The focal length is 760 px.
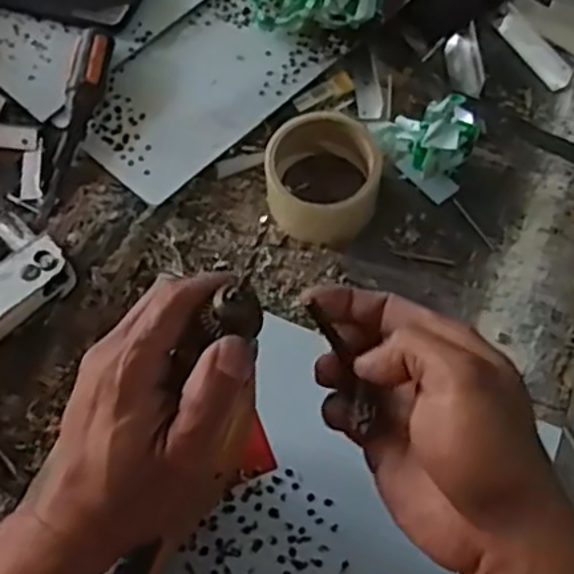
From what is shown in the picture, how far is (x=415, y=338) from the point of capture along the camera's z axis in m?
0.322

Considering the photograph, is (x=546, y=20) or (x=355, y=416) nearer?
(x=355, y=416)

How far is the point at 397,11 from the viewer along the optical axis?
26.18 inches

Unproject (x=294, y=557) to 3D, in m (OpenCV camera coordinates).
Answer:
(0.005, 0.162, 0.478)

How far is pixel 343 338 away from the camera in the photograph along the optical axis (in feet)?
1.178

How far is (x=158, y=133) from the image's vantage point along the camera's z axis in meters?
0.610

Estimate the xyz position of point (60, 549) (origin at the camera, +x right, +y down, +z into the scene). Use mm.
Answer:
(-95, 110, 341)

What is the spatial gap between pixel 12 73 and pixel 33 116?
4.6 centimetres

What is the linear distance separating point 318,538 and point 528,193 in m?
0.307

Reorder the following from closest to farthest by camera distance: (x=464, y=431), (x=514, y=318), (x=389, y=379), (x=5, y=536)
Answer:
1. (x=464, y=431)
2. (x=389, y=379)
3. (x=5, y=536)
4. (x=514, y=318)

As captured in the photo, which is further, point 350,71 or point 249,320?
point 350,71

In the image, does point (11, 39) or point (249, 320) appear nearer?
point (249, 320)

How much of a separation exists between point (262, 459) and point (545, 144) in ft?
1.116

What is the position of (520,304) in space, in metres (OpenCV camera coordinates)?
(0.171, 0.013, 0.552)

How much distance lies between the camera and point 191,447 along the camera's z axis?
0.338m

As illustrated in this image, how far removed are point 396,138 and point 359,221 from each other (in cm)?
7.8

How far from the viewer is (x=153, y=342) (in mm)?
347

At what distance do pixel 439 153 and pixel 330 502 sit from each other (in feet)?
0.839

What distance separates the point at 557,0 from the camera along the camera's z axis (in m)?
0.687

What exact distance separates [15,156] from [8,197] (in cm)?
4.2

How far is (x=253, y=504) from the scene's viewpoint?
19.34 inches

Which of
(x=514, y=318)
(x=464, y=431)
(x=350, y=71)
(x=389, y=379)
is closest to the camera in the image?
(x=464, y=431)

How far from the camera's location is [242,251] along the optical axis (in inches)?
22.79
